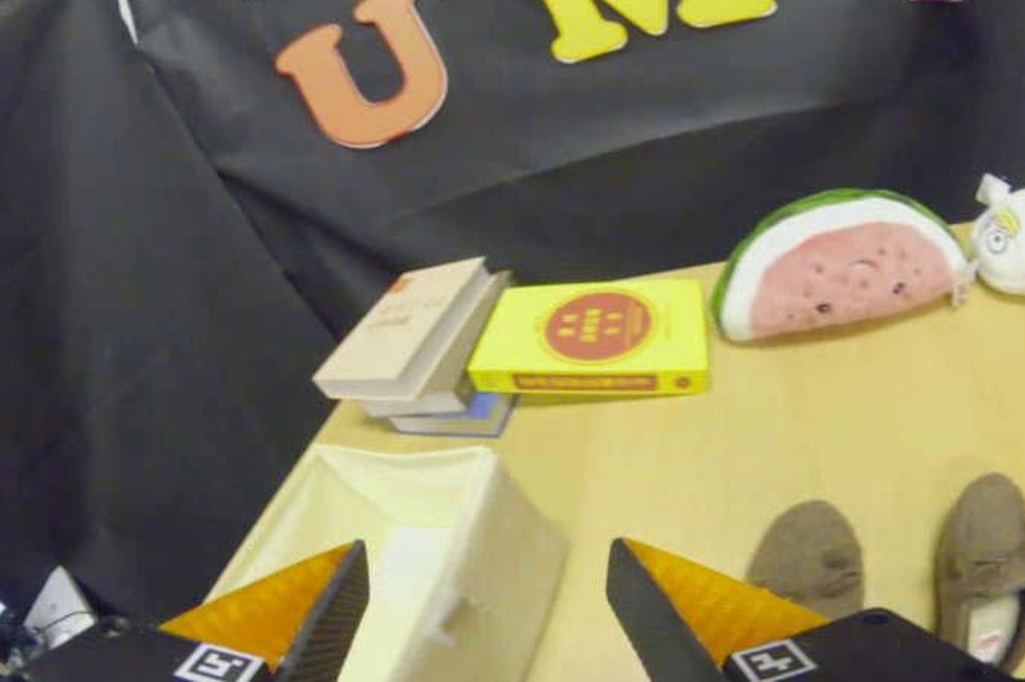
Held up as a printed transparency and seen from its printed side, which side of the yellow book would the watermelon-slice plush be on, left or right?
=> right
If you walked around to the far side and faced the camera, would the watermelon-slice plush be on your right or left relative to the yellow book?
=> left
